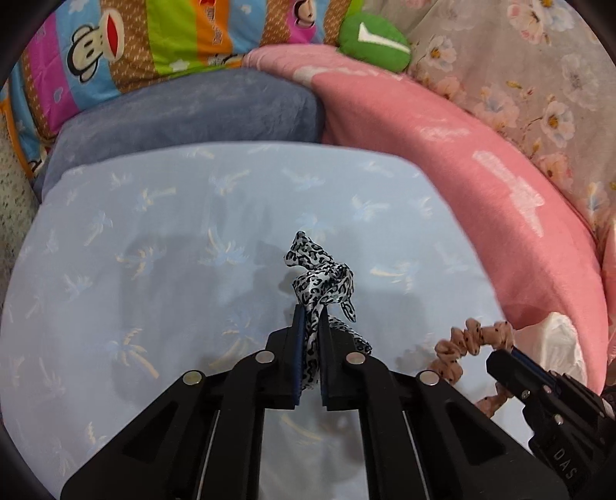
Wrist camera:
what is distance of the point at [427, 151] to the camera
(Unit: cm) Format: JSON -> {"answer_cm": 37.4}
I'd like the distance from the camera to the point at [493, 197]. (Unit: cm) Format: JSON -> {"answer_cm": 31.4}
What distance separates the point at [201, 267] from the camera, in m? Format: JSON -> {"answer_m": 0.191}
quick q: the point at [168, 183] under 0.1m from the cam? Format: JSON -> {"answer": false}
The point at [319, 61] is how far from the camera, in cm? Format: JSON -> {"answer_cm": 58.5}
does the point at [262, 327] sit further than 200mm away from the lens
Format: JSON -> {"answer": false}
